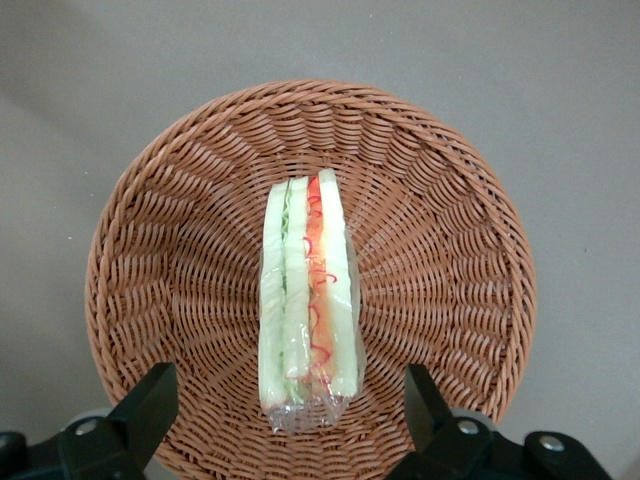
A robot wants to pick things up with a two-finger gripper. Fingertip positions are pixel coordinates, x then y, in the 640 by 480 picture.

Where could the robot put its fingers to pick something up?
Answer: [[230, 328], [384, 300]]

